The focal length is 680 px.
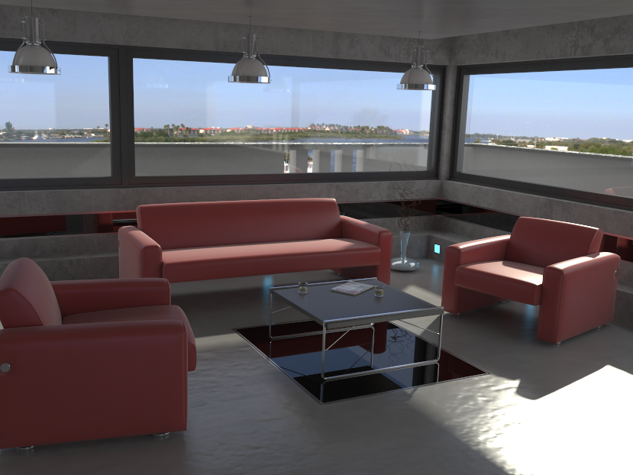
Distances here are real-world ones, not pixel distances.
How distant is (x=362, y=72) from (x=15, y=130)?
162 inches

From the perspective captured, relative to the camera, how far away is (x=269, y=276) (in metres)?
7.63

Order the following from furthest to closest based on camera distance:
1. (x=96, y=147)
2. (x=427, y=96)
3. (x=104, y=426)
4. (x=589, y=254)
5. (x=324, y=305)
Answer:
1. (x=427, y=96)
2. (x=96, y=147)
3. (x=589, y=254)
4. (x=324, y=305)
5. (x=104, y=426)

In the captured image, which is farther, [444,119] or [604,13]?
[444,119]

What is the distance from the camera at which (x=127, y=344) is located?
3630 mm

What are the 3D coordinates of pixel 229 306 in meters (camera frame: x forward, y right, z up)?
(6.41, -0.83, -0.66)

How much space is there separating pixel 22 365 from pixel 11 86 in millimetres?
4154

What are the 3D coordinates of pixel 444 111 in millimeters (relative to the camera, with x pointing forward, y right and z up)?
(9054, 1692, 1659)

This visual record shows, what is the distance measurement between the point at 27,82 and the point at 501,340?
17.0 feet

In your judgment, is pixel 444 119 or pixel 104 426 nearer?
pixel 104 426

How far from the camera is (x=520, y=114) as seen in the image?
812 cm

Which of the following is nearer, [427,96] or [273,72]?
[273,72]

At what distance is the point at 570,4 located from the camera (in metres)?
4.90

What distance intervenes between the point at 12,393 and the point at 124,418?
60cm

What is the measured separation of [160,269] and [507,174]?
4.56 m

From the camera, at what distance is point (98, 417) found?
3656mm

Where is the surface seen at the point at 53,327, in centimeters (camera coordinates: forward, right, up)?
(359, -142, -48)

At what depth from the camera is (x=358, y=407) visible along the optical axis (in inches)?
171

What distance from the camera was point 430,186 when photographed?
912 centimetres

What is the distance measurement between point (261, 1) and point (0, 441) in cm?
347

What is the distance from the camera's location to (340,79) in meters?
8.37

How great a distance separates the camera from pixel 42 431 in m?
3.58

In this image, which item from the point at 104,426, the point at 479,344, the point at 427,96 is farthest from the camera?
the point at 427,96
